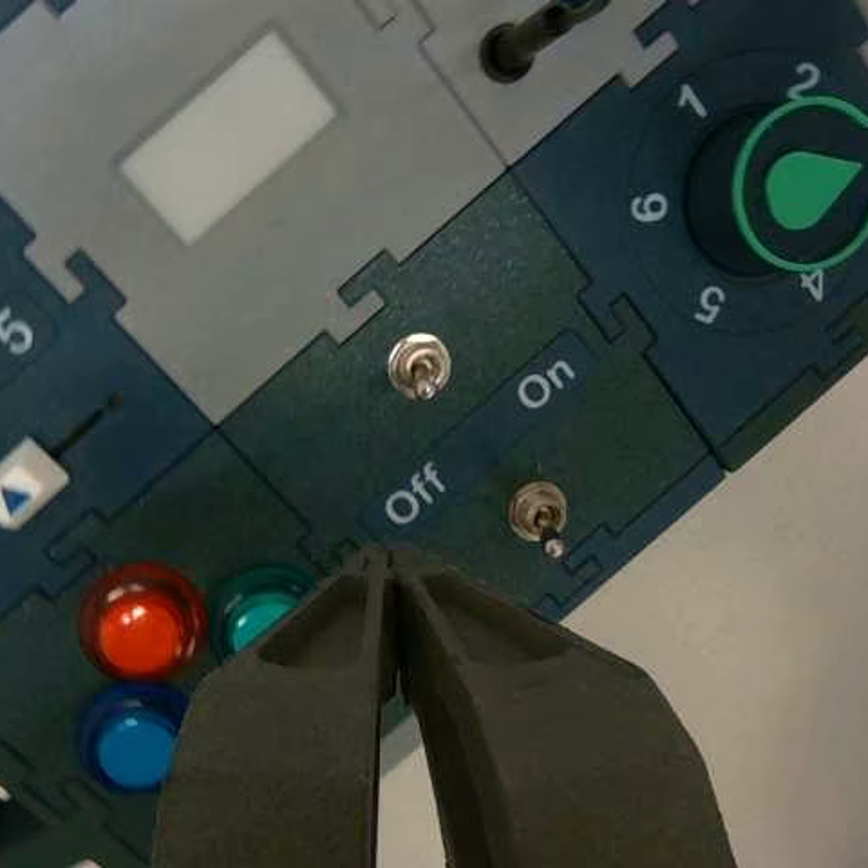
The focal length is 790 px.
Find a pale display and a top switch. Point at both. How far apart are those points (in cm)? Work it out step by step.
Pale display: pixel (230, 136), depth ~ 18.7 cm
Top switch: pixel (409, 367), depth ~ 20.2 cm
Gap in the image plane ~ 7.0 cm
Depth gap = 20.2 - 18.7 = 1.5 cm
Straight-line distance = sqrt(gap in the image plane**2 + depth gap**2) = sqrt(7.0**2 + 1.5**2) = 7.2 cm
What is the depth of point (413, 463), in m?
0.210
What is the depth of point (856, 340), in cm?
22.3
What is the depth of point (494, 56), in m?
0.191
